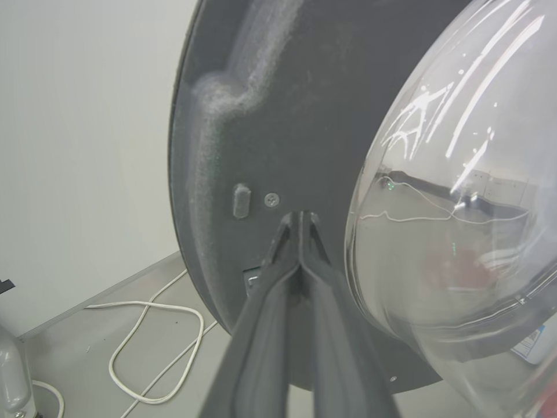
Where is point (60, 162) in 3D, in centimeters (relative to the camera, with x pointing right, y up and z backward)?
(-44.3, 9.5, -61.8)

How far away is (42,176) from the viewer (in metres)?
0.613

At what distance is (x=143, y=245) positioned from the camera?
845 millimetres

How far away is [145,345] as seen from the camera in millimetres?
731

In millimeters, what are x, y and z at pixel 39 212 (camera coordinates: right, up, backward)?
(-503, -6, -645)

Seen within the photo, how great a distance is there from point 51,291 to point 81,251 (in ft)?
0.403

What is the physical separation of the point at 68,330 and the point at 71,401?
0.228m

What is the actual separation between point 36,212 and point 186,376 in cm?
47.0

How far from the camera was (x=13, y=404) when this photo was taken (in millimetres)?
572

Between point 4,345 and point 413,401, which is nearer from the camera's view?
point 413,401

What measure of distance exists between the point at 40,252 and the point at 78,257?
0.080m

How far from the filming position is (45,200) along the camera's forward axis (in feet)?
2.106

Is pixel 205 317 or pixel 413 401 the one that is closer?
pixel 413 401

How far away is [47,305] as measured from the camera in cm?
76.3

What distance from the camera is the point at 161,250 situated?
0.893 meters

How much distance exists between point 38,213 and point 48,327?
0.372 meters

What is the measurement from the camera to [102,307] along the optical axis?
86.8cm

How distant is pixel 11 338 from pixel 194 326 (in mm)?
389

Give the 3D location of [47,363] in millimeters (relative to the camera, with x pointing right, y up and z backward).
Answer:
(-553, -372, -732)

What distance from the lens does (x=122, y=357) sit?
0.716m
